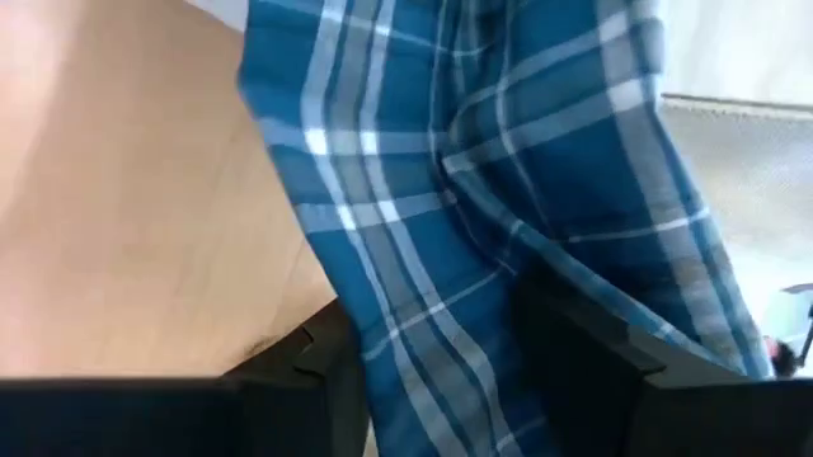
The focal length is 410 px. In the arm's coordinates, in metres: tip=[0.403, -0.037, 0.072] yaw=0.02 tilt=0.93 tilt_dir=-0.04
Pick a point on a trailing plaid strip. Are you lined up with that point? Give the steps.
Trailing plaid strip: pixel (459, 254)
Going straight down, the gripper lands at: (445, 299)
Gap right in the image ≈ -0.001 m
Gap up in the image ≈ 0.014 m
Image right, in the arm's axes = (cos(yaw), sin(yaw)) = (cos(0.02), sin(0.02)) = (1.000, 0.020)
Image up, in the arm's axes = (-sin(yaw), cos(yaw)) = (-0.020, 1.000)
Move = gap right × image right + gap up × image up = -0.001 × (1.000, 0.020) + 0.014 × (-0.020, 1.000) = (-0.001, 0.014) m
Target = tip + move = (0.403, -0.037) + (-0.001, 0.014) = (0.402, -0.023) m
Distance to move = √((-0.001)² + 0.014²) = 0.014 m
Lined up (within 0.02 m)? 0.014 < 0.02, so yes
